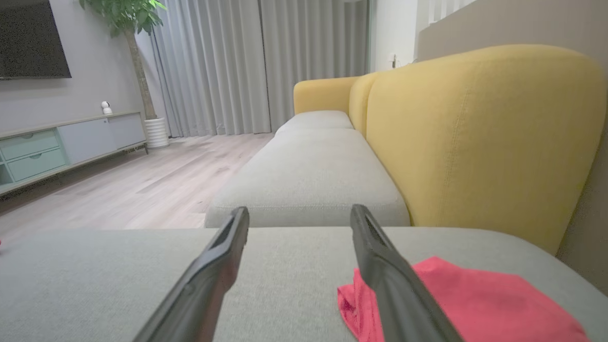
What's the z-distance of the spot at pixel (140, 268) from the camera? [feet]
The distance from the camera to the spot at pixel (140, 268) is 1.2 ft.
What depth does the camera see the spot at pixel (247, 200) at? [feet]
In this image, the depth of the spot at pixel (247, 200) is roughly 2.3 ft.
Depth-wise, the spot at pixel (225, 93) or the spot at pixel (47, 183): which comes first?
The spot at pixel (225, 93) and the spot at pixel (47, 183) differ in depth, and the closer of them is the spot at pixel (47, 183).
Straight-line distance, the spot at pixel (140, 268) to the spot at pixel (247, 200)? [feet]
The 3D distance between the spot at pixel (140, 268) and the spot at pixel (247, 200) comes to 1.1 ft.
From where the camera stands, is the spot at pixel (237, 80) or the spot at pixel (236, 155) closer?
Measured from the camera, the closer of the spot at pixel (237, 80) and the spot at pixel (236, 155) is the spot at pixel (236, 155).
